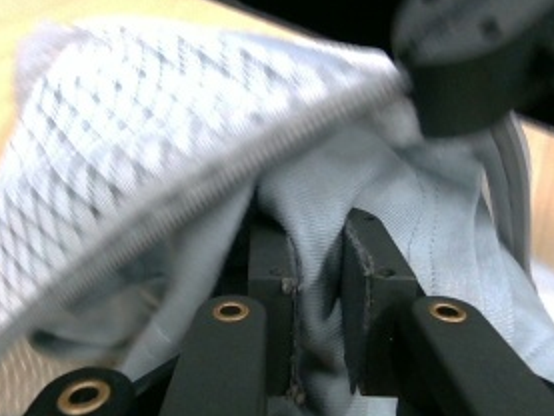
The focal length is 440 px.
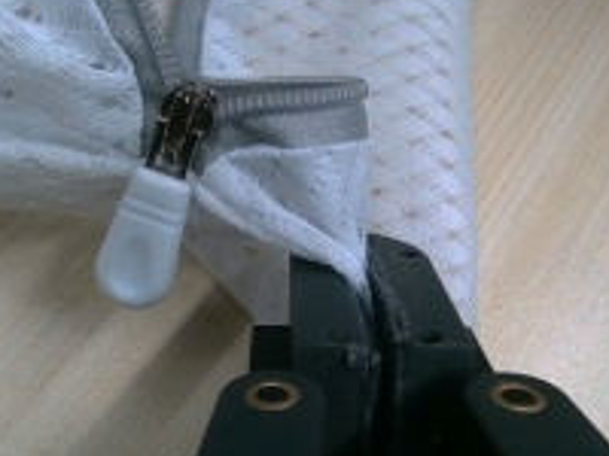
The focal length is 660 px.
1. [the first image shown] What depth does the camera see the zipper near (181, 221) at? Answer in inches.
3.6 inches
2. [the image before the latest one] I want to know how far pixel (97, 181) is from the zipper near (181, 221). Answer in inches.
0.8 inches
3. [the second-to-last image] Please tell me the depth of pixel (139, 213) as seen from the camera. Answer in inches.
3.5 inches
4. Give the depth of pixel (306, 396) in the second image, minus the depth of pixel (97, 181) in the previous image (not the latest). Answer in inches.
-1.1 inches
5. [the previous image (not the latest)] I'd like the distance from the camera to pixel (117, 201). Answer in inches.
3.6 inches
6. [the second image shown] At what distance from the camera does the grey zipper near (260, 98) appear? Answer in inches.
3.6 inches
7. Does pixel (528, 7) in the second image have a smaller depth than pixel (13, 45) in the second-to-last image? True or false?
true
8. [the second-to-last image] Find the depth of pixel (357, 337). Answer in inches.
3.2 inches
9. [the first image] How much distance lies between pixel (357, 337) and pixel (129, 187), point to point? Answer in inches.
2.2 inches
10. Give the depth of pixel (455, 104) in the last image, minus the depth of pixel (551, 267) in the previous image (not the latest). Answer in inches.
-4.6 inches
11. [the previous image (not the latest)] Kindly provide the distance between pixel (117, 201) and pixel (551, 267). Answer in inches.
9.8 inches
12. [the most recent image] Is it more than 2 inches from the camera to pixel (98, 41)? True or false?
true
